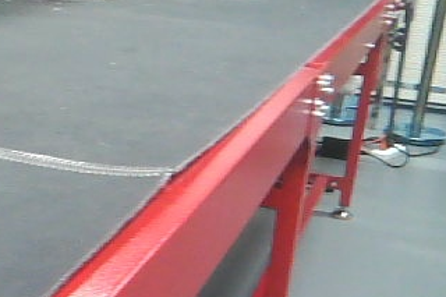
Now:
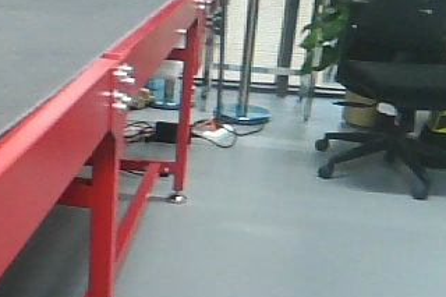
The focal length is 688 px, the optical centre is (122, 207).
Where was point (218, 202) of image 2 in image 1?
[385, 222]
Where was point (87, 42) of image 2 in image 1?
[288, 53]
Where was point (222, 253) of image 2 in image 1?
[388, 272]
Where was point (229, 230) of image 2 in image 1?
[396, 251]
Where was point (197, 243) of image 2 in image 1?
[361, 260]
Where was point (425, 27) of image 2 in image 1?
out of view
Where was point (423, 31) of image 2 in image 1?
out of view
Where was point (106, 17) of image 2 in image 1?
[301, 30]
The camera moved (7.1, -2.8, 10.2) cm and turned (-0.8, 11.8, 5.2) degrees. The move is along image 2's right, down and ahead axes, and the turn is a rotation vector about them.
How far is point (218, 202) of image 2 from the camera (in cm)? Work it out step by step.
In image 1: (385, 222)
Lens distortion: small
Without the rotation = (385, 222) rotated by (0.8, -11.8, -5.2) degrees = (232, 195)
Parallax in x = 232 - 218 = 14 px
Pixels from centre = 232 - 122 = 110 px
Depth = (focal length × move right - pixels from centre × move ahead) / parallax = (688 × 7.1 - 110 × 10.2) / 14 = (4884.8 - 1122) / 14 = 3762.8 / 14 = 268.8 cm
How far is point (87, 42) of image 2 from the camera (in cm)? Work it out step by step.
In image 1: (288, 53)
Lens distortion: small
Without the rotation = (288, 53) rotated by (0.8, -11.8, -5.2) degrees = (129, 39)
Parallax in x = 129 - 87 = 42 px
Pixels from centre = 129 - 122 = 7 px
Depth = (focal length × move right - pixels from centre × move ahead) / parallax = (688 × 7.1 - 7 × 10.2) / 42 = (4884.8 - 71.4) / 42 = 4813.4 / 42 = 114.6 cm
